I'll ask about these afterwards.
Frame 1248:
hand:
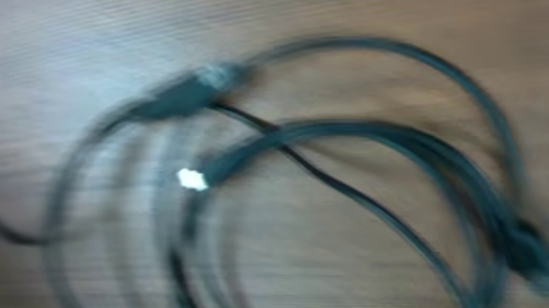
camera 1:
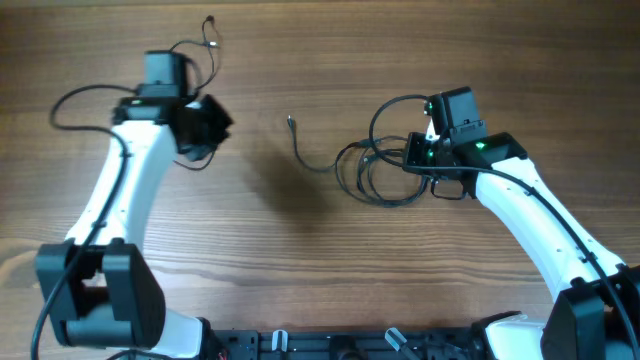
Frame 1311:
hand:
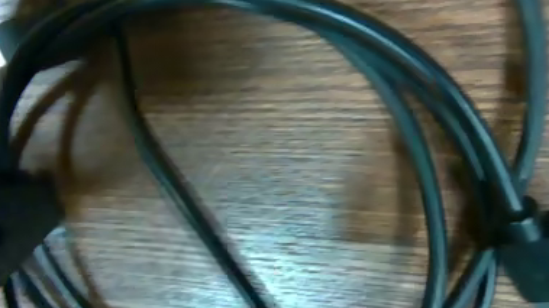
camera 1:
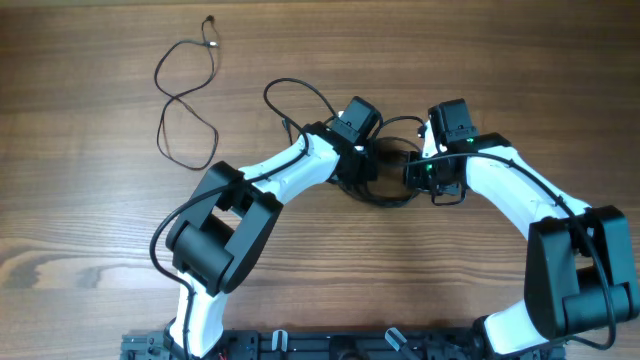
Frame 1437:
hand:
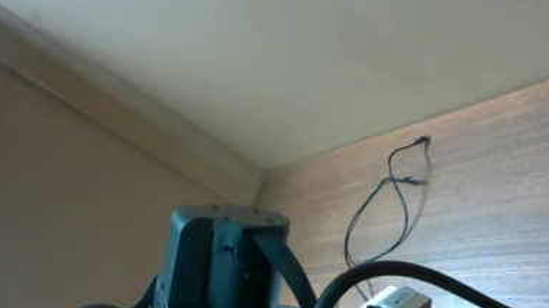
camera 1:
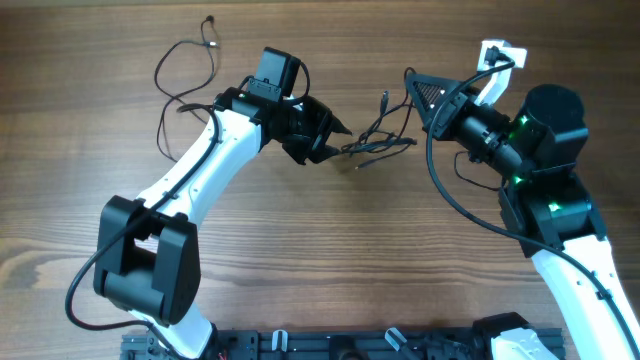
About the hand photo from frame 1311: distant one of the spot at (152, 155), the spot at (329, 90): the spot at (152, 155)
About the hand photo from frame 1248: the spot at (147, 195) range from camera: 22 cm
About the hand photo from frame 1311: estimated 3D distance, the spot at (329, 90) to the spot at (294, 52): 1 cm
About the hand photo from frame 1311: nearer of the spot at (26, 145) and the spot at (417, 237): the spot at (417, 237)
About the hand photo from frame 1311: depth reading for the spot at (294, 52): 10 cm
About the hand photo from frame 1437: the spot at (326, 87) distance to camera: 75 cm
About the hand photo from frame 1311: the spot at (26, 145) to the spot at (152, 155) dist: 4 cm
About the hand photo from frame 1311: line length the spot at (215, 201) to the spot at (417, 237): 5 cm
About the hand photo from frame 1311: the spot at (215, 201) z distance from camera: 12 cm
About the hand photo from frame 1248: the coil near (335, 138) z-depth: 19 cm
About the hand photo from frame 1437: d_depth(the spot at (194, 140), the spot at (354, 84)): 34 cm
